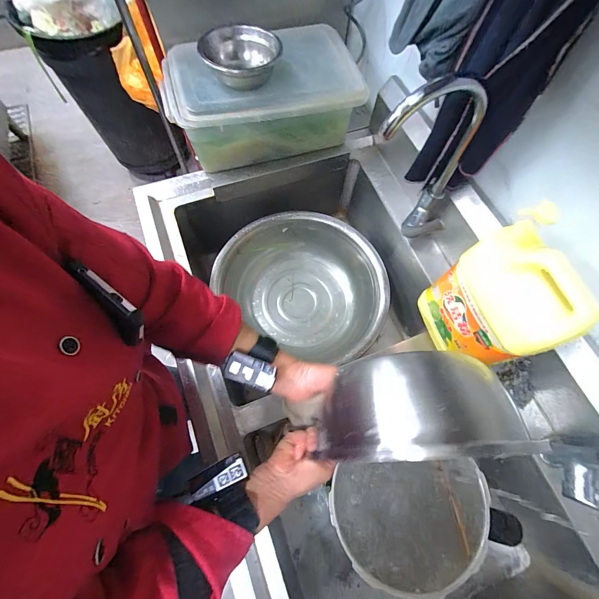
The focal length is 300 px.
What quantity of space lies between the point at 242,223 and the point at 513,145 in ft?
2.13

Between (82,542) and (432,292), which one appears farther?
(432,292)

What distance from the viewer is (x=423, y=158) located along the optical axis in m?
0.61

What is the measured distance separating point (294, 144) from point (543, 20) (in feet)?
1.70

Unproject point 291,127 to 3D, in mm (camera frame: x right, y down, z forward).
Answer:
(-18, -408, 723)

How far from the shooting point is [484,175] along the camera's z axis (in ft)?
1.93

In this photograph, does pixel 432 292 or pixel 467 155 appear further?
pixel 432 292

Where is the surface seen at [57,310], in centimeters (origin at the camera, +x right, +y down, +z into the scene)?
(-18.0, 0.8, 22.8)

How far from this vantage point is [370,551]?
0.55m

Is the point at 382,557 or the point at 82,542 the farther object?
the point at 382,557

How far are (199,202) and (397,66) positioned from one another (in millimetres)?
583

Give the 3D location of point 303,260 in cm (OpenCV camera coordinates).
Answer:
(1.4, -12.0, 93.6)

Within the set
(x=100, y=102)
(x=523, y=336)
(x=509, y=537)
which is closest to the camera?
(x=523, y=336)

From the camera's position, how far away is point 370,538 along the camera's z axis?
0.56m

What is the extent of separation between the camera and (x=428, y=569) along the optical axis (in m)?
0.54

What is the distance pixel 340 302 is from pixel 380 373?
0.56 meters

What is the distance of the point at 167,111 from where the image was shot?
26.97 inches

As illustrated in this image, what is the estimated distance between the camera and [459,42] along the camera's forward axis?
0.47 meters

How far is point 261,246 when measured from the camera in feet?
2.89

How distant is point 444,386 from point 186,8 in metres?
0.92

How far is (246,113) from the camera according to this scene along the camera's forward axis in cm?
65.6

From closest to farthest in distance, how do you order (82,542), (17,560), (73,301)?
(17,560)
(82,542)
(73,301)

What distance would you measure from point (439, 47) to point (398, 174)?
1.061ft
